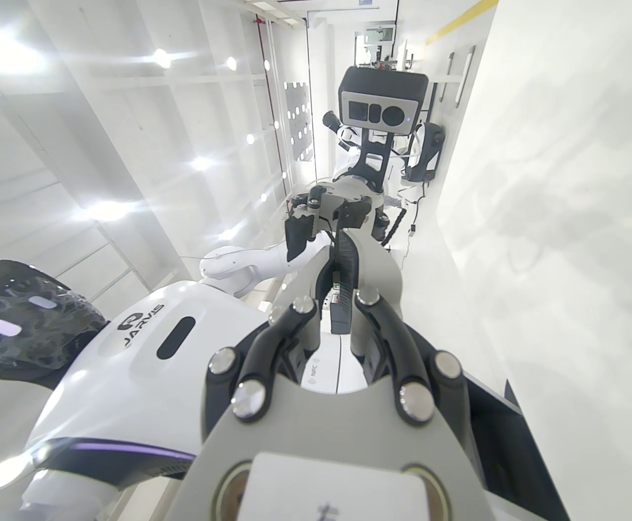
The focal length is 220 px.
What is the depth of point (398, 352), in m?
0.068
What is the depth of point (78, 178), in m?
2.970
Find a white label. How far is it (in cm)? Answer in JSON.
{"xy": [286, 487], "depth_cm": 4.6}
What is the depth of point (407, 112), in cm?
17.3
